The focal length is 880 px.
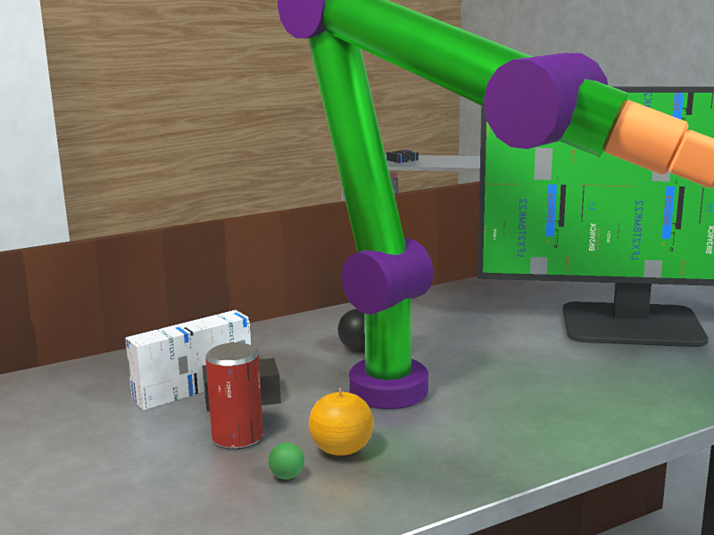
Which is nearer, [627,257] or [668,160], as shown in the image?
[668,160]

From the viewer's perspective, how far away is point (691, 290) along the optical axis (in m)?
1.653

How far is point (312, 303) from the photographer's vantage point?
178.2 cm

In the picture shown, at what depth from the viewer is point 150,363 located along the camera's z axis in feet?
3.993

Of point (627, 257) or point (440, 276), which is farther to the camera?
point (440, 276)

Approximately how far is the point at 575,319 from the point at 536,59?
2.443ft

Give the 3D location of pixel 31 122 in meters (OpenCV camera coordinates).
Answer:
(-0.798, -0.356, 2.172)

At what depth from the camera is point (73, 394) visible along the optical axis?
1281 mm

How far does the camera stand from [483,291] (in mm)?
1672

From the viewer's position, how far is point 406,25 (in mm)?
1005

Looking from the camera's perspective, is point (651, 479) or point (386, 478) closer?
point (386, 478)

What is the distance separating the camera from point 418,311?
5.167 ft

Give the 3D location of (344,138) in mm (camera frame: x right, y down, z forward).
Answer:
(-16, -170, 1165)

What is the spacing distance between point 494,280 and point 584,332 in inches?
12.43

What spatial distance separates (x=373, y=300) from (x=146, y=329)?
61.0cm

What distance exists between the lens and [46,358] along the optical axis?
154.8 cm

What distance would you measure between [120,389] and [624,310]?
2.716ft
